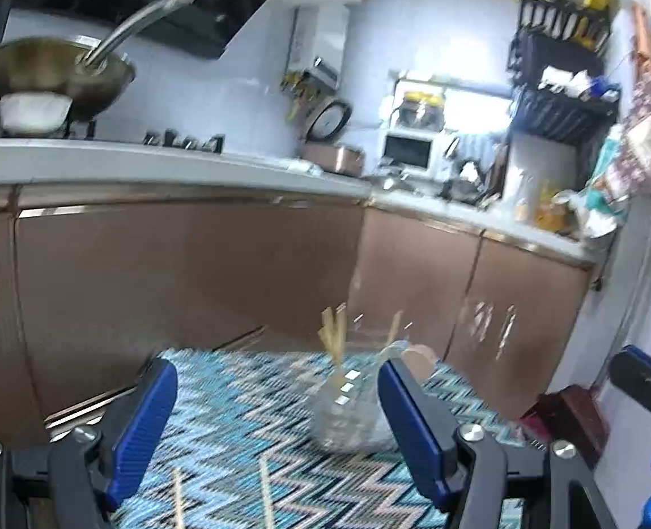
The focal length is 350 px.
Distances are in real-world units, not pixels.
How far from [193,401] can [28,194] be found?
359 mm

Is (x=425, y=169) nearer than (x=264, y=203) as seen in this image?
No

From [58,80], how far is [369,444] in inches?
28.49

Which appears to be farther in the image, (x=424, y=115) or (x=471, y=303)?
(x=424, y=115)

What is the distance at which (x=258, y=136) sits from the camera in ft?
4.872

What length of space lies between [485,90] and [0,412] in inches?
84.19

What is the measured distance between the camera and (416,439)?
0.084 metres

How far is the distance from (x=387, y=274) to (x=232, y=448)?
1.012m

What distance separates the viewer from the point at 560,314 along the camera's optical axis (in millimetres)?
1045

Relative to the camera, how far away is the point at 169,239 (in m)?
0.495

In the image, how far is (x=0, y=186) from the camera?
0.235 meters

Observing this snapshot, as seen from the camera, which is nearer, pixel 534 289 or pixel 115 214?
pixel 115 214

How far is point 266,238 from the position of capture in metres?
0.746

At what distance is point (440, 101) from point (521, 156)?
1.672 ft

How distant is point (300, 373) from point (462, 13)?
6.595ft

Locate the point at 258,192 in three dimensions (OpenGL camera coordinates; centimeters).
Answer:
(-13.2, 14.3, -67.3)

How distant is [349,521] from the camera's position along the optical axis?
0.306m

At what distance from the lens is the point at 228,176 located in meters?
0.570

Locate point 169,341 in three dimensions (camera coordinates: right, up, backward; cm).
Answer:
(-27.0, -13.5, -55.4)

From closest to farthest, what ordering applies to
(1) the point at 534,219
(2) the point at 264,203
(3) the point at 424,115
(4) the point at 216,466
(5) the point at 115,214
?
(4) the point at 216,466 < (5) the point at 115,214 < (2) the point at 264,203 < (1) the point at 534,219 < (3) the point at 424,115

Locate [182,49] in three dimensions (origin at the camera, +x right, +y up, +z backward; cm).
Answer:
(-46.0, 74.3, -94.8)

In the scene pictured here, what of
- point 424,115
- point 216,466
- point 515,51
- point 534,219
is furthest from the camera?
point 424,115

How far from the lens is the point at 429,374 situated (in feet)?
1.391
